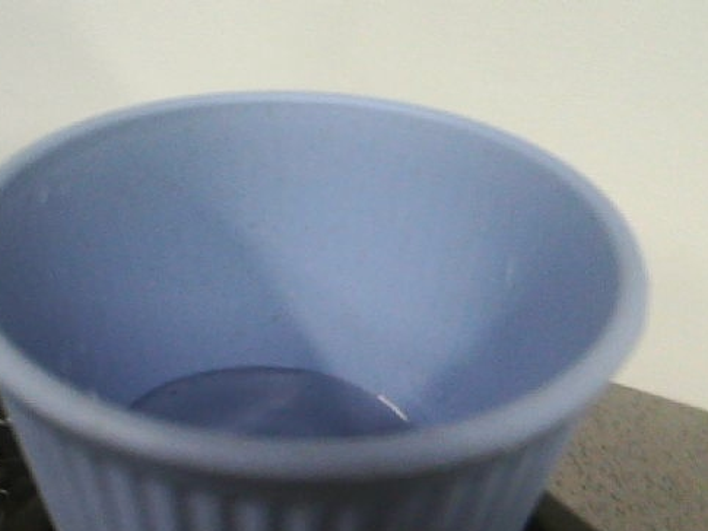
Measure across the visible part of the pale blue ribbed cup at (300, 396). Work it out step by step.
Actual size ≈ 6.4 cm
Edges: (2, 396), (594, 396)
Size in pixels = 594 − 2 = 592 px
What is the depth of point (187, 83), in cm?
41.1
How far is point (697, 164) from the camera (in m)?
0.335
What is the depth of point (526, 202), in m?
0.112
